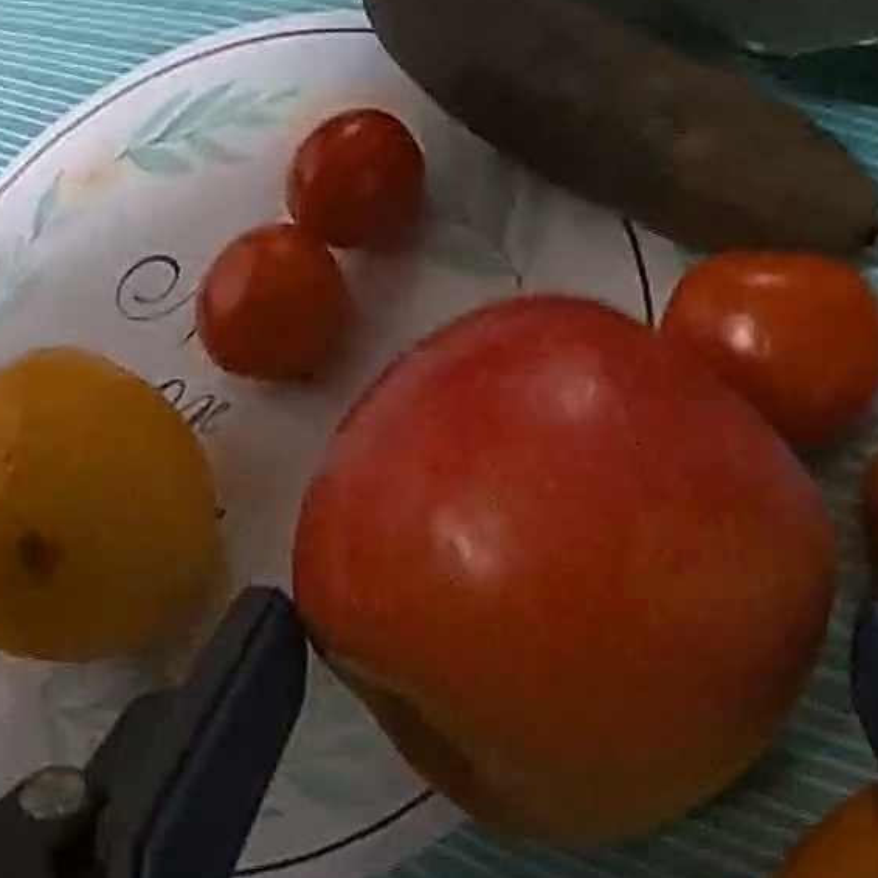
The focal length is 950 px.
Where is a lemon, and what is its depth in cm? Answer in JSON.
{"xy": [67, 506], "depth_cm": 12.4}
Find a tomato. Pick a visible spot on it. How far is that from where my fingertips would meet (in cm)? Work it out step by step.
Where the fingertips would meet: at (584, 611), depth ≈ 12.9 cm
Tomato: at (776, 340), depth ≈ 13.8 cm
Forward = object depth - fingertip depth = 13.8 - 12.9 = 0.9 cm
Right of the fingertips ≈ 2.8 cm
Down from the fingertips ≈ -3.8 cm
Distance = √(forward² + right² + down²) = √(0.9² + 2.8² + (-3.8)²) = 4.8 cm
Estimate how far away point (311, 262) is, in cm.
16.5
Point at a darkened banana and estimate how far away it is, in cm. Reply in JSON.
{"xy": [613, 76], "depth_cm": 16.1}
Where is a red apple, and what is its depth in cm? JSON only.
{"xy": [559, 565], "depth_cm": 9.6}
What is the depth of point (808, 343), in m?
0.14
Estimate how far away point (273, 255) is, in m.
0.17
